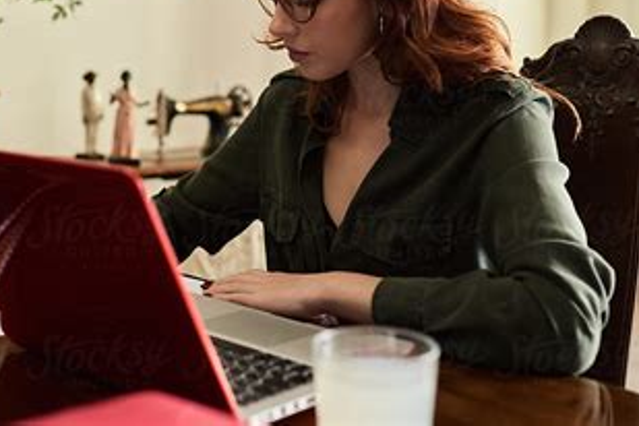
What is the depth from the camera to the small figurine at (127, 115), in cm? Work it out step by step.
Edge pixels: (131, 74), (110, 155)
True span across the line of sight ≈ 26.0 cm
Span in pixels = sqrt((131 - 110)^2 + (155 - 74)^2) = 84 px
Focal length ≈ 1010 px
Distance = focal length * true span / span in pixels = 1010 * 26.0 / 84 = 312.6 cm
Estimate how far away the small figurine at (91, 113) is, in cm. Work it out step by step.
Edge pixels: (90, 69), (93, 157)
True span across the line of sight ≈ 27.0 cm
Span in pixels = sqrt((93 - 90)^2 + (157 - 69)^2) = 88 px
Distance = focal length * true span / span in pixels = 1010 * 27.0 / 88 = 309.9 cm
